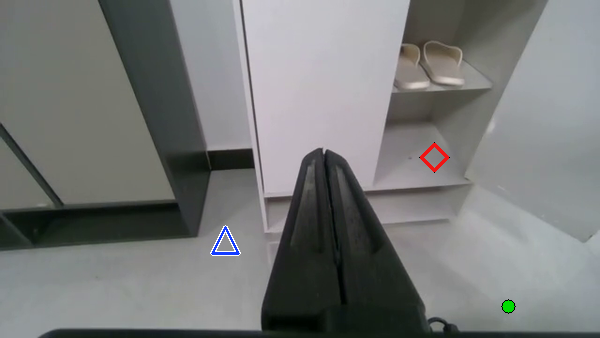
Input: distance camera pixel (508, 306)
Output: 24.6 inches.
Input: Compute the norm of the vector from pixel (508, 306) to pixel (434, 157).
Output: 13.7 inches.
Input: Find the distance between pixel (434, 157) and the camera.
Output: 28.7 inches.
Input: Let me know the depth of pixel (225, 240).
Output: 28.3 inches.
